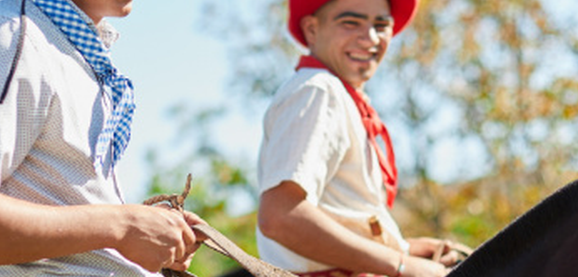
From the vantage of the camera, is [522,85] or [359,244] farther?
[522,85]

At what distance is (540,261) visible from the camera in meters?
2.31

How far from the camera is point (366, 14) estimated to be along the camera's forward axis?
3.98 meters

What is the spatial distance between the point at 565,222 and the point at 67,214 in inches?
52.6

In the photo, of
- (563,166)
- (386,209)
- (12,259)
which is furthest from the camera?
(563,166)

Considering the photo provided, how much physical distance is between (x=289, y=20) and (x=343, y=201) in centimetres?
114

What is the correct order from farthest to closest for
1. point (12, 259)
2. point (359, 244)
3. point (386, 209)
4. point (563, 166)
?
point (563, 166) > point (386, 209) > point (359, 244) > point (12, 259)

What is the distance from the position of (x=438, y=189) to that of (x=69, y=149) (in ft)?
34.1

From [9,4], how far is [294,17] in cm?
219

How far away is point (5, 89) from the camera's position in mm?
1905

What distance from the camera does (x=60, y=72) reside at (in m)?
2.09

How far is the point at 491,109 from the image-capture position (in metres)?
11.0

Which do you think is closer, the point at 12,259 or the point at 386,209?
the point at 12,259

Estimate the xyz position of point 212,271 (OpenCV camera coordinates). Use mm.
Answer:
(-1031, 1794, 11294)

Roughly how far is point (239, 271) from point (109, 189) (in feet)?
8.11

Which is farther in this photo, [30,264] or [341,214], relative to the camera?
[341,214]

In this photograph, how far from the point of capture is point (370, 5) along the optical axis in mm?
3998

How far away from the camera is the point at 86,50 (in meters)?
2.24

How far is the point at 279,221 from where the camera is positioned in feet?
10.3

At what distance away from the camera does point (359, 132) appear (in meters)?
3.61

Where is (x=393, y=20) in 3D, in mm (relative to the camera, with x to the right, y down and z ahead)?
(517, -586, 4148)

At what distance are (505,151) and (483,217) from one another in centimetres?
93

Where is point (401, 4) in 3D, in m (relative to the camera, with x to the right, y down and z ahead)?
(0.56, -0.67, 4.14)
